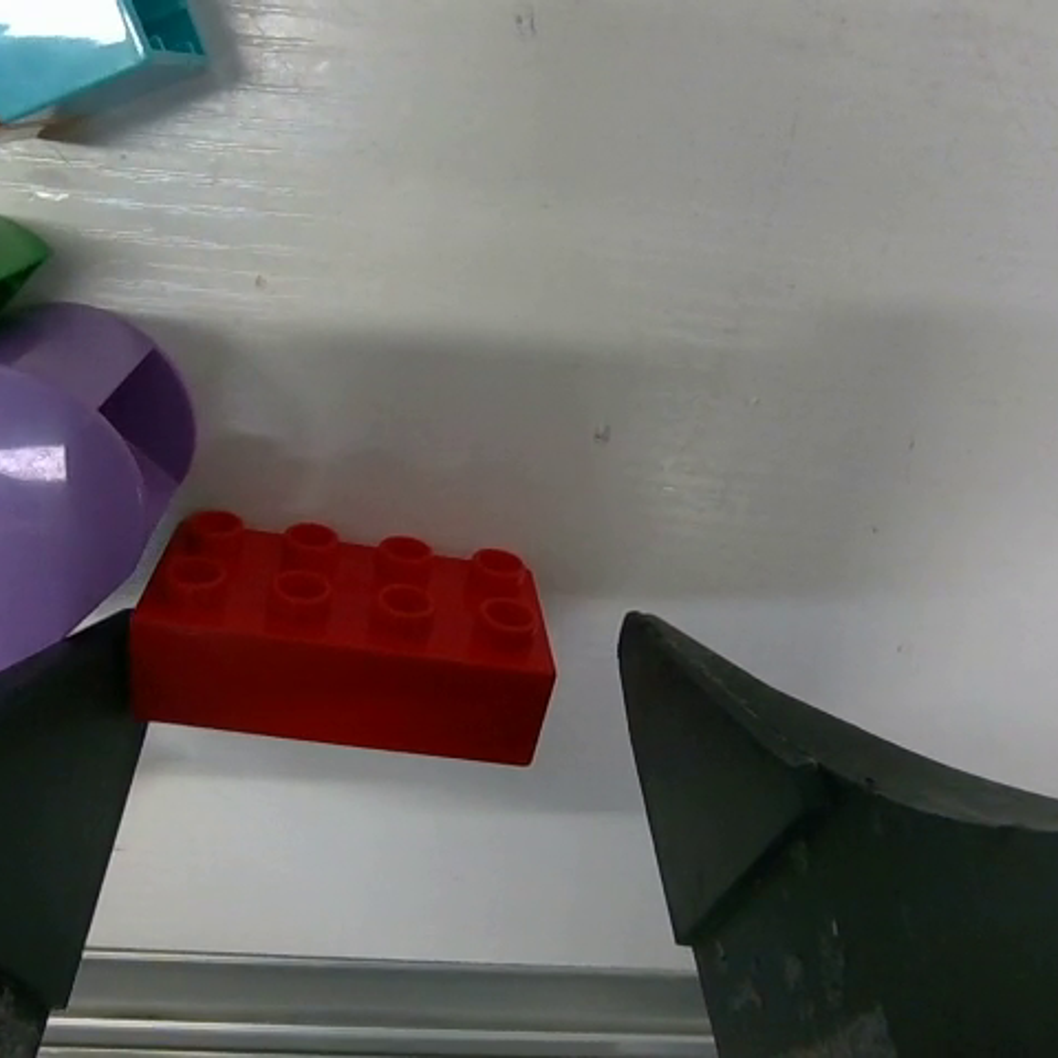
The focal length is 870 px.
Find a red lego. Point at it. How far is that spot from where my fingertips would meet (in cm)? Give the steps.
Where the fingertips would meet: pixel (383, 634), depth ≈ 14.9 cm
Red lego: pixel (298, 633), depth ≈ 12.5 cm
Ahead = object depth − fingertip depth = 12.5 − 14.9 = -2.4 cm
Right of the fingertips ≈ -1.1 cm
Down from the fingertips ≈ -0.3 cm
Distance = √(ahead² + right² + down²) = √((-2.4)² + (-1.1)² + (-0.3)²) = 2.7 cm
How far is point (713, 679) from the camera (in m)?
0.108
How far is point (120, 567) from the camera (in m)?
0.120
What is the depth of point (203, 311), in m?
0.134
